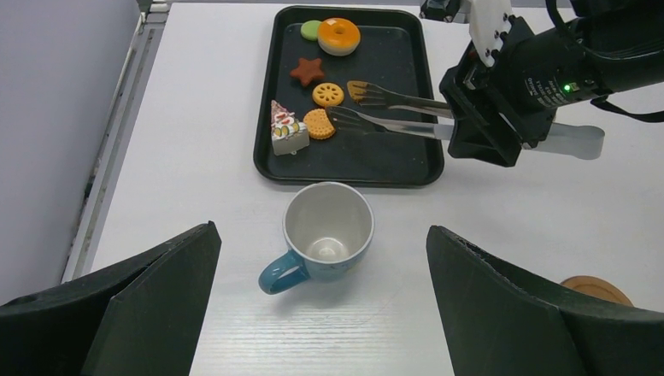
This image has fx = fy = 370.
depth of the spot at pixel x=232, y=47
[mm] 595 millimetres from the camera.
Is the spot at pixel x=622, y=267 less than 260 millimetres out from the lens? no
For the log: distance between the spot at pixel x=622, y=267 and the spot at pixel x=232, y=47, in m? Close to 0.62 metres.
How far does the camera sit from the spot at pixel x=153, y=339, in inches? It's roughly 4 inches from the lens.
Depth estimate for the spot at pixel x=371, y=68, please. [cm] Close to 58 centimetres.
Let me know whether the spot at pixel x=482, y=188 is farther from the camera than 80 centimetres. no
